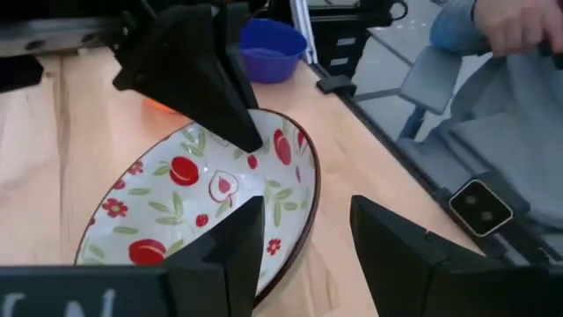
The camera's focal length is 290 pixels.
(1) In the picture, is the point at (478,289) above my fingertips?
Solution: no
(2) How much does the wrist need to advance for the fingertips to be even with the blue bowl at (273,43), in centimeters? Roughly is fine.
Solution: 39 centimeters
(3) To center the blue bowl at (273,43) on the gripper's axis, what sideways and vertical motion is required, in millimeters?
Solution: 29 millimeters to the left; 77 millimeters up
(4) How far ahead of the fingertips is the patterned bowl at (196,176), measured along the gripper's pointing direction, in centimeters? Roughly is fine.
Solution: 7 centimeters
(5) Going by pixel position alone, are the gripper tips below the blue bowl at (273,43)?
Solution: yes
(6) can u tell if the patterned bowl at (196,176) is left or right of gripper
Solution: left
